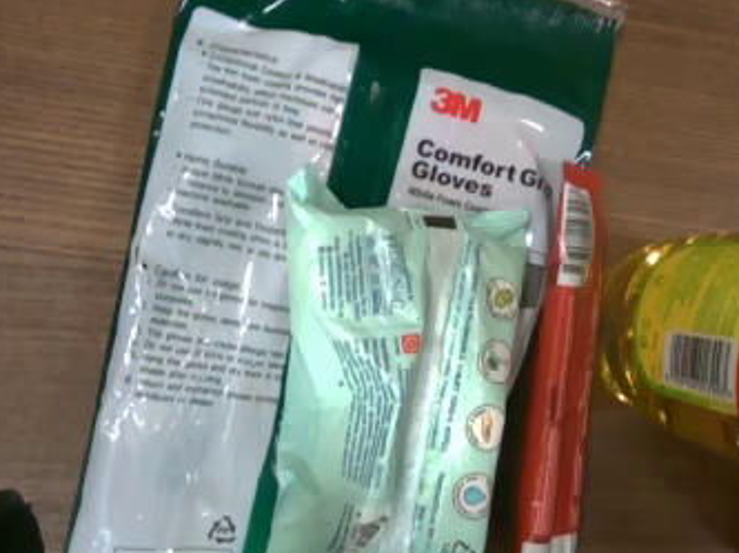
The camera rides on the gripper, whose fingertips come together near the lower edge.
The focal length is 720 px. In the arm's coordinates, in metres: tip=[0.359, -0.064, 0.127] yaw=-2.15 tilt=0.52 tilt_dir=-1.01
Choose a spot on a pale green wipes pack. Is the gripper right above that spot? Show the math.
Pale green wipes pack: at (407, 276)
Spot straight below the gripper: (326, 402)
Error right in the image ≈ 0.021 m
Error up in the image ≈ 0.034 m
Image right, in the arm's axes = (cos(yaw), sin(yaw)) = (cos(-2.15), sin(-2.15)) = (-0.547, -0.837)
Image up, in the arm's axes = (-sin(yaw), cos(yaw)) = (0.837, -0.547)
Move = error right × image right + error up × image up = 0.021 × (-0.547, -0.837) + 0.034 × (0.837, -0.547) = (0.017, -0.036) m
New position = tip + move = (0.359, -0.064) + (0.017, -0.036) = (0.376, -0.100) m
Distance to move = √(0.017² + (-0.036)²) = 0.040 m
Lined up (within 0.02 m)? 0.040 ≥ 0.02, so no
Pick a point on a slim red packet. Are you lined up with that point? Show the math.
Slim red packet: at (551, 483)
Spot straight below the gripper: (326, 402)
Error right in the image ≈ 0.073 m
Error up in the image ≈ -0.032 m
Image right, in the arm's axes = (cos(yaw), sin(yaw)) = (cos(-2.15), sin(-2.15)) = (-0.547, -0.837)
Image up, in the arm's axes = (-sin(yaw), cos(yaw)) = (0.837, -0.547)
Move = error right × image right + error up × image up = 0.073 × (-0.547, -0.837) + (-0.032) × (0.837, -0.547) = (-0.067, -0.044) m
New position = tip + move = (0.359, -0.064) + (-0.067, -0.044) = (0.292, -0.108) m
Distance to move = √((-0.067)² + (-0.044)²) = 0.080 m
Lined up (within 0.02 m)? 0.080 ≥ 0.02, so no
